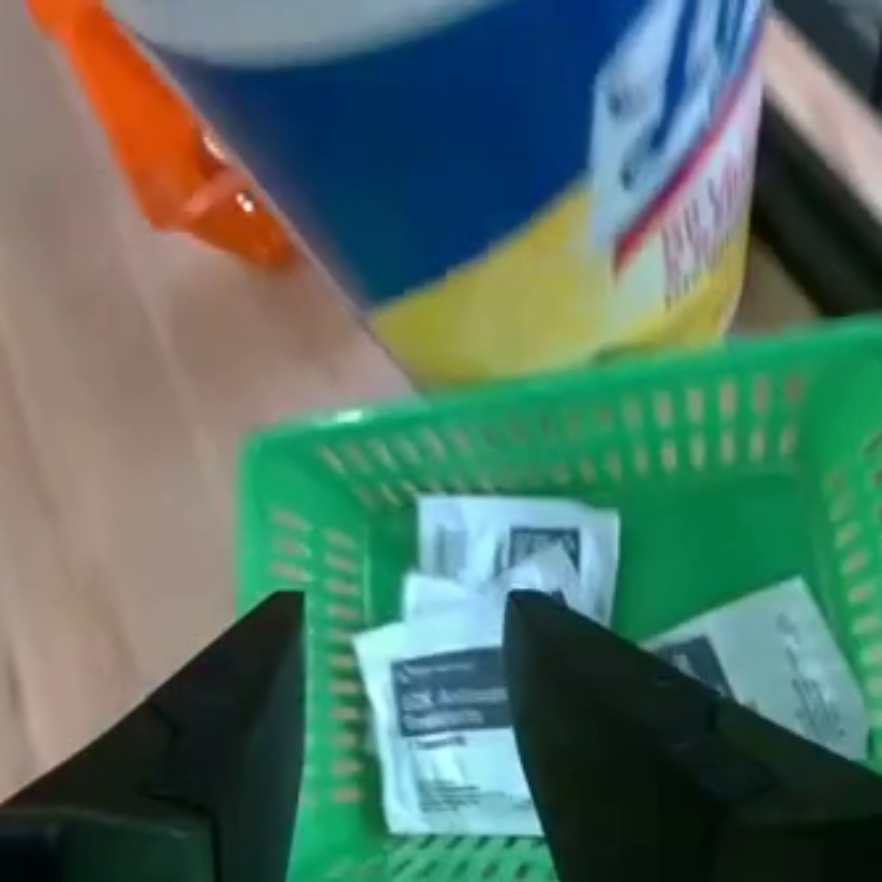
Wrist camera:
Operator: Should the camera pan left to bring the green bin located at <756, 444> to the centre of the shot?
Robot: no
Operator: Suppose the lens faces south horizontally: is the green bin located at <756, 444> more to the east or west of the image centre?
Robot: west
